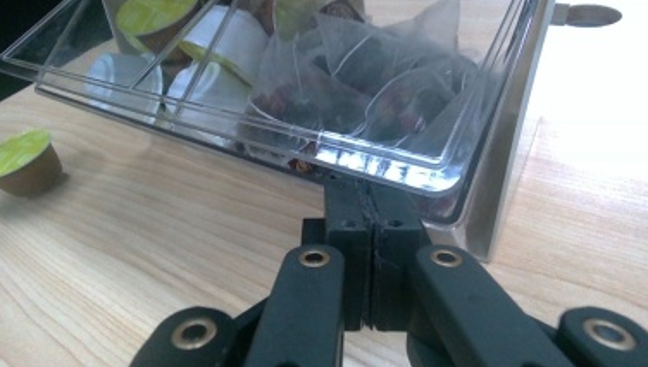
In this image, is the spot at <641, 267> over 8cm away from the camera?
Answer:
Yes
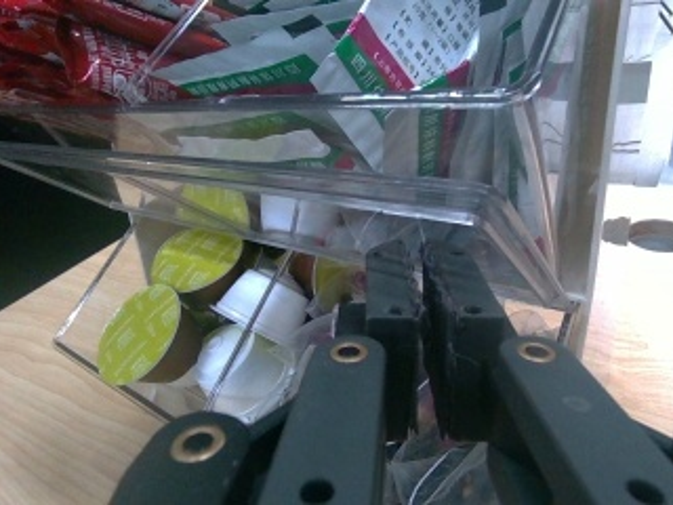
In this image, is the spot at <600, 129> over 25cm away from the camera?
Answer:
No
